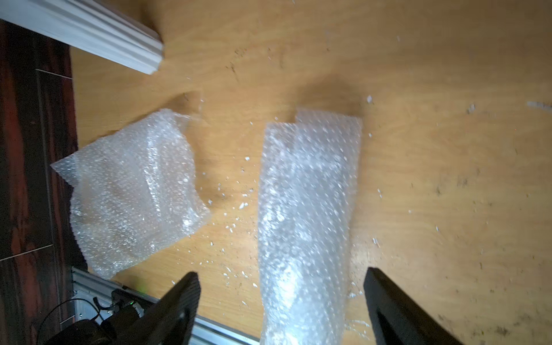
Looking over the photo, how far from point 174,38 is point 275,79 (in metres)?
0.24

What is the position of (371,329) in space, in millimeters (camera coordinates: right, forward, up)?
(136, 281, -214)

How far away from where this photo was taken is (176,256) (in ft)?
1.39

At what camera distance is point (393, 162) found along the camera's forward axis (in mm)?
257

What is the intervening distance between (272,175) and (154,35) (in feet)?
1.25

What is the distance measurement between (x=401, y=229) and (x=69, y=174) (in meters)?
0.69

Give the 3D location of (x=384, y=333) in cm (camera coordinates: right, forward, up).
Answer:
(4.7, 8.5, -6.6)

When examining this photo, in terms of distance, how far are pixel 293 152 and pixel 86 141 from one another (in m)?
0.62

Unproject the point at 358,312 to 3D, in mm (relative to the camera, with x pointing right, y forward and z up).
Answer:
(120, 285, -195)

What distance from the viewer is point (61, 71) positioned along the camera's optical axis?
55.1 cm

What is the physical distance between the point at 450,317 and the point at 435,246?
0.284 feet

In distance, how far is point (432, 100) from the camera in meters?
0.24

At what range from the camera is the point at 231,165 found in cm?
35.2

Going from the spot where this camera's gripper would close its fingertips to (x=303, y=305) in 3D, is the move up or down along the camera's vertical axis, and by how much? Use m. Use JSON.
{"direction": "down", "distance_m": 0.080}

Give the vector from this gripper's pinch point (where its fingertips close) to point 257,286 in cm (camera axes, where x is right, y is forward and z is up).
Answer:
(-3.8, 25.4, -14.3)

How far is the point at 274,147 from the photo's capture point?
21.7 centimetres

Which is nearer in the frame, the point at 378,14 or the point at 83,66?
the point at 378,14

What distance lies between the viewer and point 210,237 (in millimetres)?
382

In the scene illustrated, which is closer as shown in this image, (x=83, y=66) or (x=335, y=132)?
(x=335, y=132)

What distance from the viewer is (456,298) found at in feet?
0.79

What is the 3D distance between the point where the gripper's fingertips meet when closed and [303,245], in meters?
0.11

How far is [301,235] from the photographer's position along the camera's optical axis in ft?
0.65

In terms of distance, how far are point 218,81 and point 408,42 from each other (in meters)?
0.29

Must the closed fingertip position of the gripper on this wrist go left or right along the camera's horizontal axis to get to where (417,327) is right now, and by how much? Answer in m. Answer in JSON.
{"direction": "right", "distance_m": 0.046}

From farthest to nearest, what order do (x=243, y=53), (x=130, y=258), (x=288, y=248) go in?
(x=130, y=258), (x=243, y=53), (x=288, y=248)

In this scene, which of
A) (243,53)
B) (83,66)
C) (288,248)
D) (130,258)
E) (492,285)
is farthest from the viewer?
(83,66)

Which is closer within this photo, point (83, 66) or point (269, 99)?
point (269, 99)
